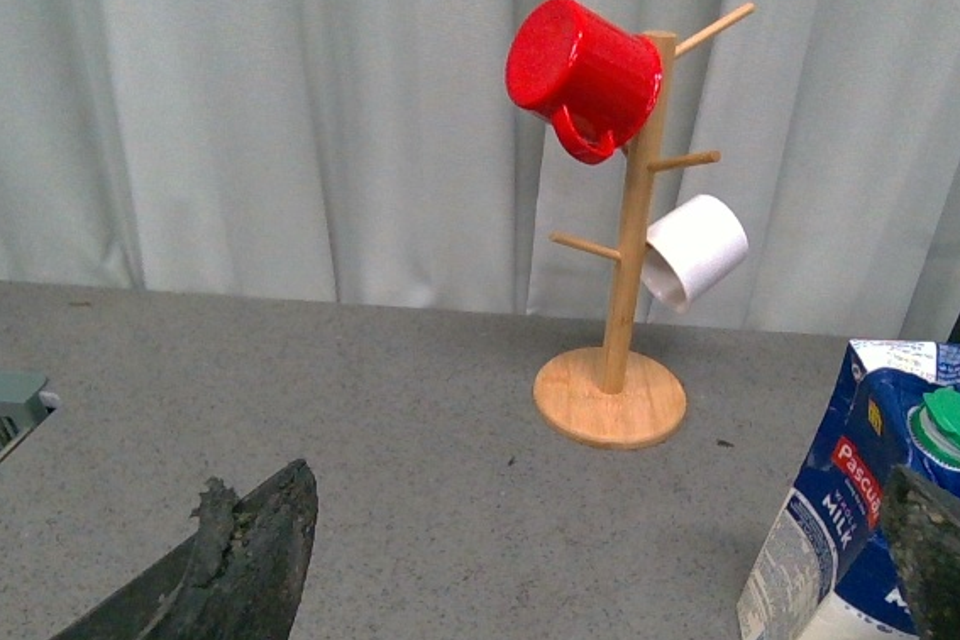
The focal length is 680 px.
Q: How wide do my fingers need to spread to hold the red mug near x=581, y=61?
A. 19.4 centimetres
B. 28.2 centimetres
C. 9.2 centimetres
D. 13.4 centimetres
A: C. 9.2 centimetres
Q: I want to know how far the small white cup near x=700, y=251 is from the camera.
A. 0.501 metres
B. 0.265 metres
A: A. 0.501 metres
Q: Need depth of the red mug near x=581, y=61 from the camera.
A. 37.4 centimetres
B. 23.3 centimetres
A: A. 37.4 centimetres
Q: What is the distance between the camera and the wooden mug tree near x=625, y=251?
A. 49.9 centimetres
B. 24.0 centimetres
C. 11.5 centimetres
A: A. 49.9 centimetres
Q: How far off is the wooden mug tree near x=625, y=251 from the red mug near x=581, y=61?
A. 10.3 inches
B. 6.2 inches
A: B. 6.2 inches
